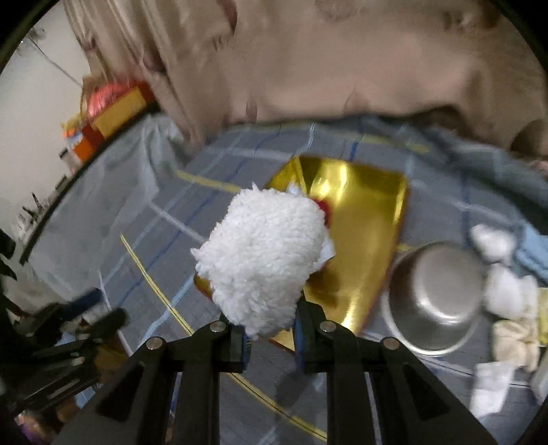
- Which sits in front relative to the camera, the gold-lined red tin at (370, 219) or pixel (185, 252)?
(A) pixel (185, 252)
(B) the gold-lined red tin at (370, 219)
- B
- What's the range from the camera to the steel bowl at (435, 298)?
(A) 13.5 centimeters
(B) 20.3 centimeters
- A
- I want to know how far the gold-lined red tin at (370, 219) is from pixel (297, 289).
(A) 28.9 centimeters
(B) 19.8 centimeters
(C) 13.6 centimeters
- B
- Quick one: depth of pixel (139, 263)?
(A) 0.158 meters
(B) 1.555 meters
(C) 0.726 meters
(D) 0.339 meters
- D
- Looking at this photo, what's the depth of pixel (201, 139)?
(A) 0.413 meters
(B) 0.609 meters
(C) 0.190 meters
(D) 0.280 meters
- B
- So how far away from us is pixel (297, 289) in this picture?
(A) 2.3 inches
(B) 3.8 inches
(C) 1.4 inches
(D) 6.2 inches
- B
